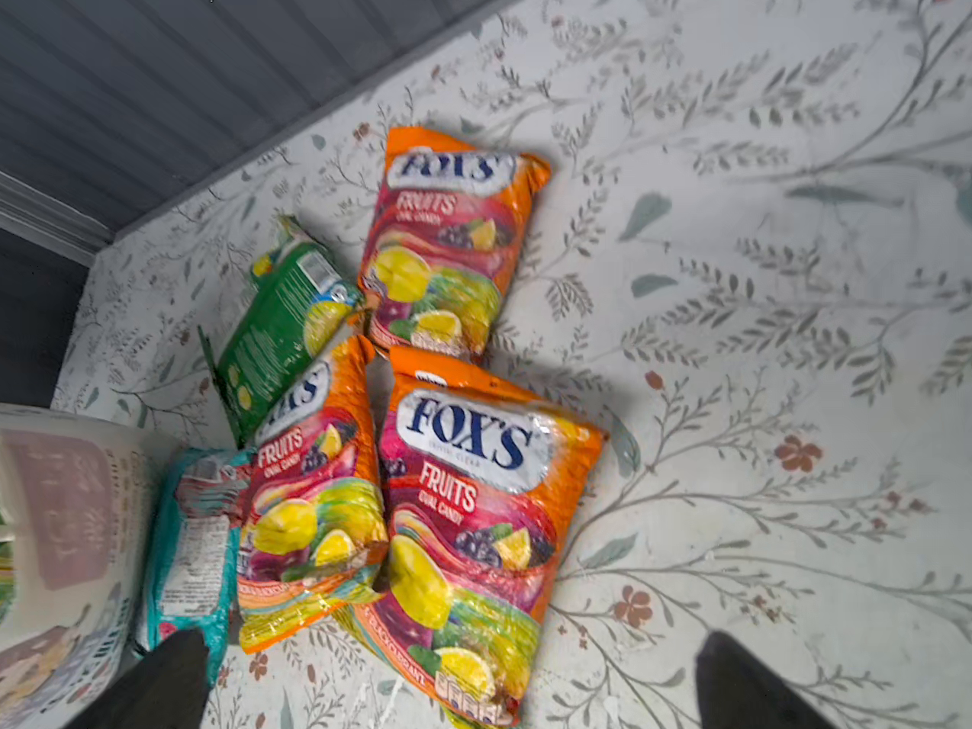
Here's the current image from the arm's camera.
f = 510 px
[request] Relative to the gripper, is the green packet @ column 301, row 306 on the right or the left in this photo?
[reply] Left.
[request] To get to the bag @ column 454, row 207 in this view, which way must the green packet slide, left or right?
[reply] Right.
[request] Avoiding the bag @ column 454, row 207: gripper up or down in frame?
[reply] Down.
